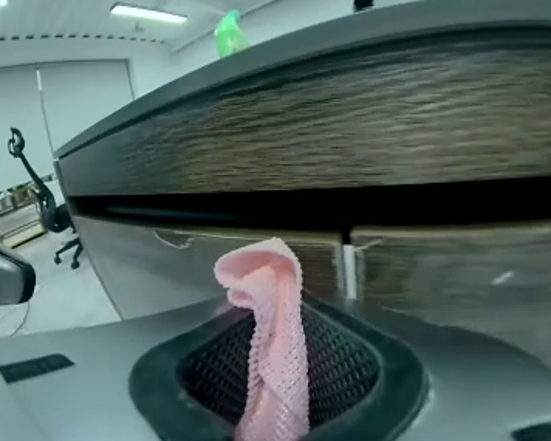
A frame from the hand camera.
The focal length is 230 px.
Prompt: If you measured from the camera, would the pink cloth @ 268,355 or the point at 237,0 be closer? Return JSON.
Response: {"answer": "pink cloth @ 268,355"}

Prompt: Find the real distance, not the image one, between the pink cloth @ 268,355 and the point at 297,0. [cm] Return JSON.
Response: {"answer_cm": 434.5}

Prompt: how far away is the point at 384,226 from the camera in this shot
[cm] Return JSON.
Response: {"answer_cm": 10.5}

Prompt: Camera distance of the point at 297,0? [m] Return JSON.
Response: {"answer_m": 2.688}

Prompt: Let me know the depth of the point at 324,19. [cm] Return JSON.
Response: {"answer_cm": 269.6}

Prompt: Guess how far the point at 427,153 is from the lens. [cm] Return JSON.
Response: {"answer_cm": 7.4}

